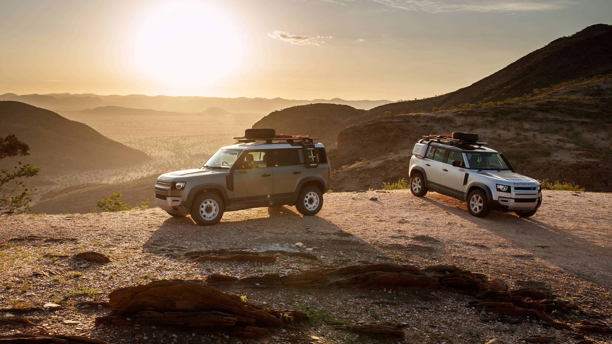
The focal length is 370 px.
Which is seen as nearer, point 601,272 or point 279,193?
point 601,272

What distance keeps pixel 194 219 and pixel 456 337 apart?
6.84 meters

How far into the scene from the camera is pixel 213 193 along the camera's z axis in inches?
387

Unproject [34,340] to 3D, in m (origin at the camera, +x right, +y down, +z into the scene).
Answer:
(-2.64, 1.64, 3.58)

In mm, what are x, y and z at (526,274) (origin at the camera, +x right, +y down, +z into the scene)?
(4271, 1983, 7125)

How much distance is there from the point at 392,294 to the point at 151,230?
6.28 meters

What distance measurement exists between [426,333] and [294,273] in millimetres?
2378

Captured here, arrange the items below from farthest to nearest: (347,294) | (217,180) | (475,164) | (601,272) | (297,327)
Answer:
(475,164), (217,180), (601,272), (347,294), (297,327)

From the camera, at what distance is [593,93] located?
146 ft

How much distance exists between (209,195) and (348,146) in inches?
1414

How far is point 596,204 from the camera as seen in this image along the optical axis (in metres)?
13.8

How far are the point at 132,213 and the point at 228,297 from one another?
28.3 feet

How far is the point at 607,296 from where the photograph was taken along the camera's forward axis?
20.8ft

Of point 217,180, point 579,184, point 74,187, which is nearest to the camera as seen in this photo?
point 217,180

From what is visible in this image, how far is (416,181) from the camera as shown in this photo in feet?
48.9

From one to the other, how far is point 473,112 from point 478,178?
3276 centimetres

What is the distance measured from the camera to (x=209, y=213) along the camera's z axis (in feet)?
32.1

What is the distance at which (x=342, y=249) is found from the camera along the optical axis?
8062 mm

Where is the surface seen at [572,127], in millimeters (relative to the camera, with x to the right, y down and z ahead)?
(25967, -4394, 35844)

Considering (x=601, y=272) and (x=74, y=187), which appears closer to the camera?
(x=601, y=272)

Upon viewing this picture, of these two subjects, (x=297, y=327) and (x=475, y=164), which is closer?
(x=297, y=327)

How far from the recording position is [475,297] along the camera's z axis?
6.08 m

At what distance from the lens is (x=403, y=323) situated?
204 inches
